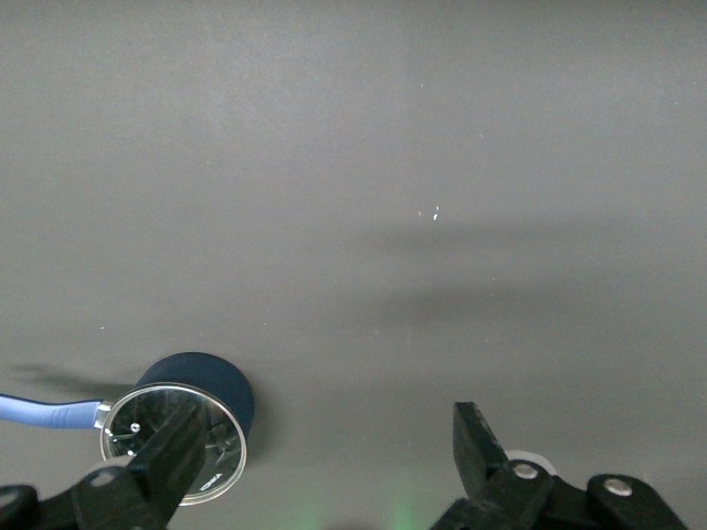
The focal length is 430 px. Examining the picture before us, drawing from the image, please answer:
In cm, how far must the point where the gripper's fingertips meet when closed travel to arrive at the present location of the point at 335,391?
43.2

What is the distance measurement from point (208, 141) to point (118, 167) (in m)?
0.109

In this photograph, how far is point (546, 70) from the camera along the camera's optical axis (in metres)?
0.467

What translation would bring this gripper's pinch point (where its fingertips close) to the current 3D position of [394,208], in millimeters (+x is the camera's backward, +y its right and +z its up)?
(-346, 55, 135)

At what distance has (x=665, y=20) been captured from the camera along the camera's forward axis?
1.489 ft

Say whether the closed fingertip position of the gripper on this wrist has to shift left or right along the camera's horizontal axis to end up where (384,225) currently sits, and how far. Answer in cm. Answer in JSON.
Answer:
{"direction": "right", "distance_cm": 4.4}

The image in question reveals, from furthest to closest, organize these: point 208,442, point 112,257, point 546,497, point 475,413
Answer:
point 208,442, point 112,257, point 475,413, point 546,497

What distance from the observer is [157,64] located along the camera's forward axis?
1.501ft

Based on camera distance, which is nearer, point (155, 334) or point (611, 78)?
point (611, 78)

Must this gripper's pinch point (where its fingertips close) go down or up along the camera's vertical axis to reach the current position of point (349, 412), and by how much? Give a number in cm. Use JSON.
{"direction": "down", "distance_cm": 13.6}

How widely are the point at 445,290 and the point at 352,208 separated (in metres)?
0.158

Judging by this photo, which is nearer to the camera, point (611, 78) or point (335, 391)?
point (611, 78)

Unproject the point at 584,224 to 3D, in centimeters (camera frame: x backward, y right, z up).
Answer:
(-52.0, 27.8, 5.5)

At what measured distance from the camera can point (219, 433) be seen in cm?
54.8

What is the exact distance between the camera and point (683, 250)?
532 millimetres

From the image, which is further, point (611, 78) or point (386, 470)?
point (386, 470)

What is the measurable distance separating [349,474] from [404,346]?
0.221 m

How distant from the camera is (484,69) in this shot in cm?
46.5

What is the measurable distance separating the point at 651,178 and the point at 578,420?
340 millimetres

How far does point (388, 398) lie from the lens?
0.588m

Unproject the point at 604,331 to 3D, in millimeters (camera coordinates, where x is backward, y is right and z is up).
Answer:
(-564, 329, -82)

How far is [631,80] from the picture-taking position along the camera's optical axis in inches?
18.54

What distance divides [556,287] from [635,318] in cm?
12.1

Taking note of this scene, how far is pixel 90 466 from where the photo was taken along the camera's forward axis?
610mm

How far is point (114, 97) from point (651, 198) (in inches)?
24.87

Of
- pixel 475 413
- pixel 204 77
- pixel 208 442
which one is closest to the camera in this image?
pixel 475 413

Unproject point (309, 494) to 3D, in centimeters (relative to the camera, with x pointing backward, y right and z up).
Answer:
(-63.4, -7.0, -33.5)
